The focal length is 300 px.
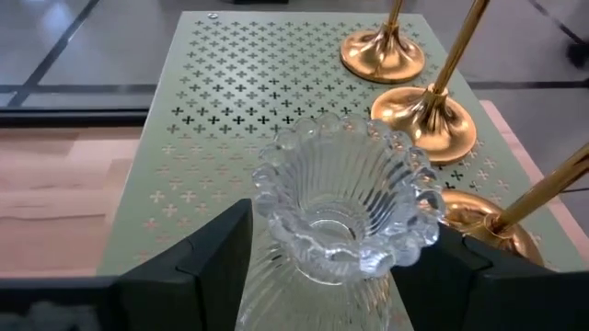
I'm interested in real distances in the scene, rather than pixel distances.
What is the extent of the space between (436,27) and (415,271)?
107.13 inches

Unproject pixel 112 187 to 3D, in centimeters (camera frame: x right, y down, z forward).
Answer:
(-20.0, 2.6, 33.2)

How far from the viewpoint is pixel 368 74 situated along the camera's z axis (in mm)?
224

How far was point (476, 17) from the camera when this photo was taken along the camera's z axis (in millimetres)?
143

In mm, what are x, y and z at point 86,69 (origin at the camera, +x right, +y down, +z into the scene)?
(-1242, -567, 1783)

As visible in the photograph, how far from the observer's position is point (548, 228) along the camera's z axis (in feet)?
0.515

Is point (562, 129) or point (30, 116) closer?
point (30, 116)

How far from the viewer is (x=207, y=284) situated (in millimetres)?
61

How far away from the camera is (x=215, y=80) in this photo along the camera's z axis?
21.6 centimetres

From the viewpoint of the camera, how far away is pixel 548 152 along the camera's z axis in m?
1.586

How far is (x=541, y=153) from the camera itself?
158.3 cm

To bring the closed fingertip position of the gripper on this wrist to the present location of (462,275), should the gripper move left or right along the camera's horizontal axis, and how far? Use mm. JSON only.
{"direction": "right", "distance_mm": 26}

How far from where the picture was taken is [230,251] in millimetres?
76

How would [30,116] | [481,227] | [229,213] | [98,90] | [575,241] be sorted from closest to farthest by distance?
[229,213] → [481,227] → [575,241] → [30,116] → [98,90]

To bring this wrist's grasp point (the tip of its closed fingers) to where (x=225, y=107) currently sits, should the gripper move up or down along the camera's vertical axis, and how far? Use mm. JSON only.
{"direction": "up", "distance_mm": 56}

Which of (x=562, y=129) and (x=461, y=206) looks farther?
(x=562, y=129)

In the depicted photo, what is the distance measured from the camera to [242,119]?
195 mm

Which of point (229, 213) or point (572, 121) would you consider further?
point (572, 121)

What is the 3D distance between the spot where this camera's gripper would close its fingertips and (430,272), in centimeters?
4.3

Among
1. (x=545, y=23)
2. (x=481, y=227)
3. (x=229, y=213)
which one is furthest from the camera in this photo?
(x=545, y=23)

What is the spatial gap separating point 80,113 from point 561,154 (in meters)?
2.095

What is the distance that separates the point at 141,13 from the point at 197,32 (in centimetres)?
244.0

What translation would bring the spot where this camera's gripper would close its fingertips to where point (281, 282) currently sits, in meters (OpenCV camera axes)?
(-0.016, 0.034, 0.023)

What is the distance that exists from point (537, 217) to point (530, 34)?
2.986 meters

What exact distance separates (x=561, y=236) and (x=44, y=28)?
278.3cm

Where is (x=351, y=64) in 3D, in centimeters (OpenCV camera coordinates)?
(4.5, -7.6, 23.1)

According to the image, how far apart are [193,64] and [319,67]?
3.78 inches
